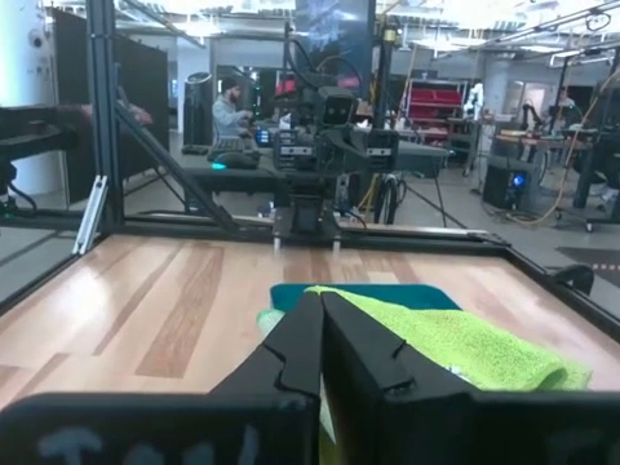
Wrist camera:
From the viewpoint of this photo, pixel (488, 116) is 480 centimetres away.
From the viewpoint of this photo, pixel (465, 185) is 535 centimetres away.
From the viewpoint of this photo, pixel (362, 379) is 7 centimetres away.
